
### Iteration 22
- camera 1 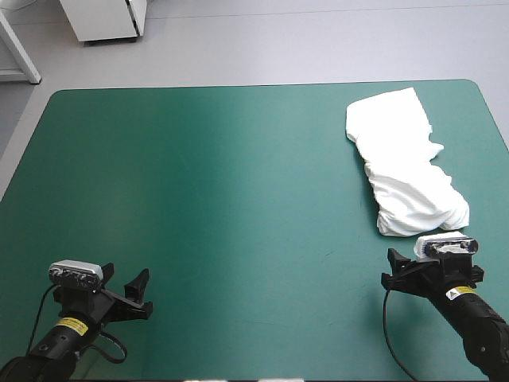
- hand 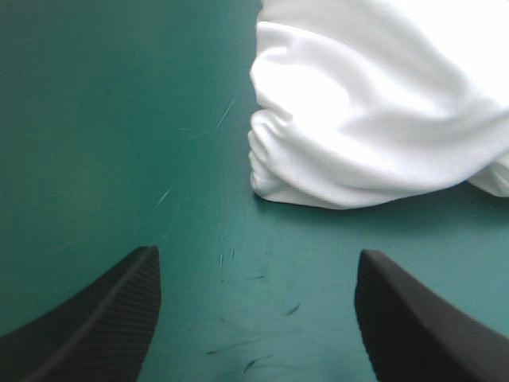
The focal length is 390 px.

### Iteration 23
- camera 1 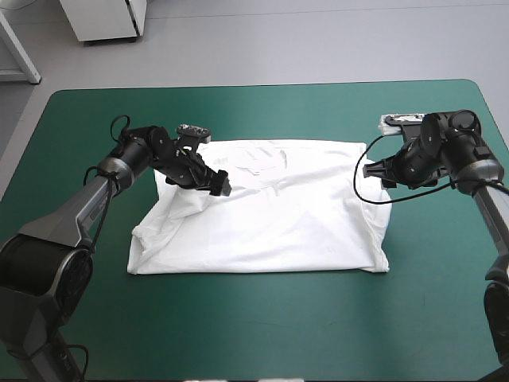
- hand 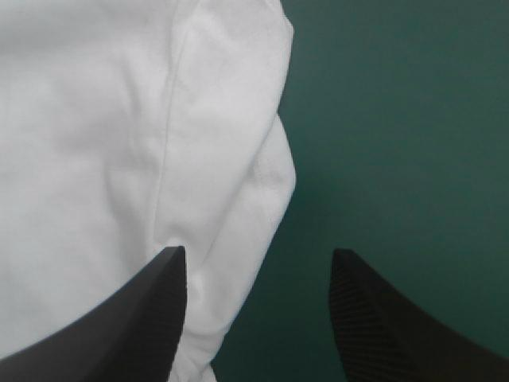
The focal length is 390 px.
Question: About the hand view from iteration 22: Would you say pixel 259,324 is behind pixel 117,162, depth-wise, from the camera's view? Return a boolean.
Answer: false

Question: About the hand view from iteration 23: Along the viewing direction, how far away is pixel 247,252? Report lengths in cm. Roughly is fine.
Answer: 21

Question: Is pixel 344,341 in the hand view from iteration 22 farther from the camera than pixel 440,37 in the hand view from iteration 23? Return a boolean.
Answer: false

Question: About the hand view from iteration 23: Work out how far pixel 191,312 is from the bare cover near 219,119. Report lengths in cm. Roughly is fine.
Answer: 10

